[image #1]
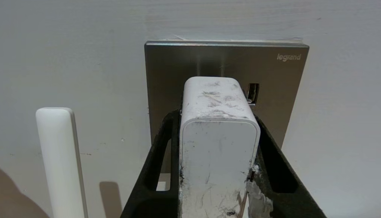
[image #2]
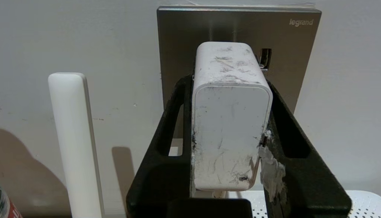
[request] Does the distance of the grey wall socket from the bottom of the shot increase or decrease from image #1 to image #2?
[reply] Increase.
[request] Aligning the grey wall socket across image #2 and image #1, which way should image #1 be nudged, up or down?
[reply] Up.
